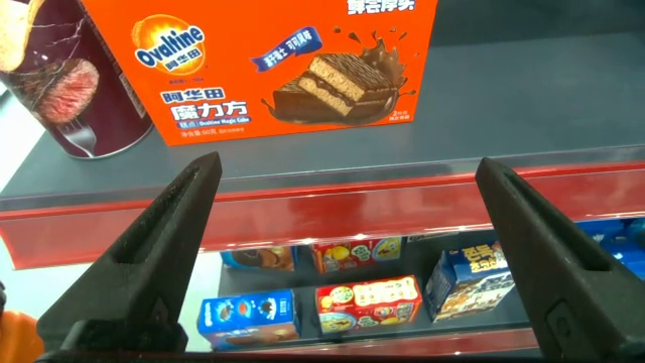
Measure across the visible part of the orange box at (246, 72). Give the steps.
True size ≈ 16.9 cm
Edges: (124, 72), (422, 72)
Apparent size = 422 - 124 = 298 px
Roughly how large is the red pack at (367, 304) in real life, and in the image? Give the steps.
True size ≈ 14.3 cm
Edges: (318, 311), (421, 297)
Apparent size = √((421 - 318)² + (311 - 297)²) = 104 px
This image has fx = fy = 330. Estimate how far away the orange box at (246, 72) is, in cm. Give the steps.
Depth = focal length × true size / apparent size = 330 × 16.9 / 298 = 18.7 cm
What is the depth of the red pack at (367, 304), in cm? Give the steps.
Depth = focal length × true size / apparent size = 330 × 14.3 / 104 = 45.4 cm
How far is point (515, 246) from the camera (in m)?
0.101
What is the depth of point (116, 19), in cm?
15.7
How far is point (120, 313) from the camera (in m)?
0.069
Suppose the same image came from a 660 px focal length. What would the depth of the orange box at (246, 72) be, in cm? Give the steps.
Depth = focal length × true size / apparent size = 660 × 16.9 / 298 = 37.4 cm
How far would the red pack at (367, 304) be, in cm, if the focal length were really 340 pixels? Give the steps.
Depth = focal length × true size / apparent size = 340 × 14.3 / 104 = 46.8 cm
